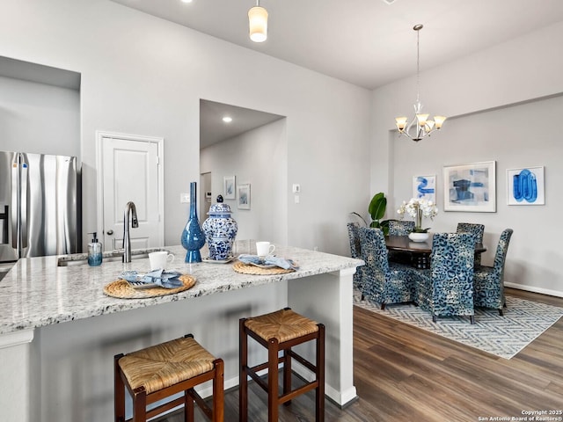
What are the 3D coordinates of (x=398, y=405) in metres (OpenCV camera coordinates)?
(0.72, 1.19, 1.92)

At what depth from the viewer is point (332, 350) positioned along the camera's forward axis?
1906 millimetres

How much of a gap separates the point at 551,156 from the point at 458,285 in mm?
2447

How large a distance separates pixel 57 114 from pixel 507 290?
20.4ft

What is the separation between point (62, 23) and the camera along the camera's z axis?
10.1ft

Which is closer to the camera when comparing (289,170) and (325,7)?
(325,7)

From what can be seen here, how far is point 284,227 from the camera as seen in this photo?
15.9 ft

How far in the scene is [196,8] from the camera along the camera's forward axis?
3.44 metres

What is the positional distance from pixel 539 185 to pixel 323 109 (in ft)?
10.5

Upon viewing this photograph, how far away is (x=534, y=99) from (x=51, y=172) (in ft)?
18.4

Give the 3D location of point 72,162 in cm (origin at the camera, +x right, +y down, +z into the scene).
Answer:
(-197, -46, 295)

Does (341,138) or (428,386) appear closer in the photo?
(428,386)

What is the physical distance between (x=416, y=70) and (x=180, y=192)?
416 centimetres

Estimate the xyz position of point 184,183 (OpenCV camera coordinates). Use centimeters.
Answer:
(-119, -34, 385)

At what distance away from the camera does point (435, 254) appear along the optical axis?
3.13m

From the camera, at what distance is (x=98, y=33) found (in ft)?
10.7

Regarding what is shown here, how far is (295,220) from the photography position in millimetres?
4898

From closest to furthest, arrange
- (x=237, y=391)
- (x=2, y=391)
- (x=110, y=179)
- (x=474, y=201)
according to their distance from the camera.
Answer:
1. (x=2, y=391)
2. (x=237, y=391)
3. (x=110, y=179)
4. (x=474, y=201)

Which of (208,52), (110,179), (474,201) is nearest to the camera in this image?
(110,179)

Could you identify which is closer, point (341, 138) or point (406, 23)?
point (406, 23)

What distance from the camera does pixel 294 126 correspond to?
484 centimetres

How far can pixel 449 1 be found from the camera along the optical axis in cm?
330

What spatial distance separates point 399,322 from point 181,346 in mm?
2519
